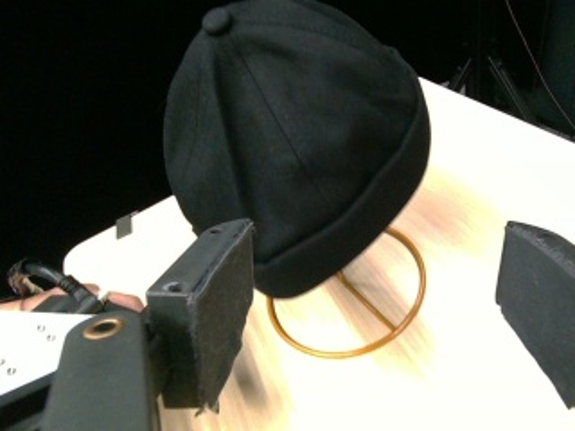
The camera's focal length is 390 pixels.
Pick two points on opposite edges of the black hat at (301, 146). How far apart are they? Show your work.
Physical size ≈ 14.3 cm
Endpoints: (193, 44), (386, 226)
Size in the image = √((386 − 193)² + (226 − 44)²) = 265 px
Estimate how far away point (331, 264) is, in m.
0.21
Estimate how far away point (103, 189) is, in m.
1.12
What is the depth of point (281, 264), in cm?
19.6
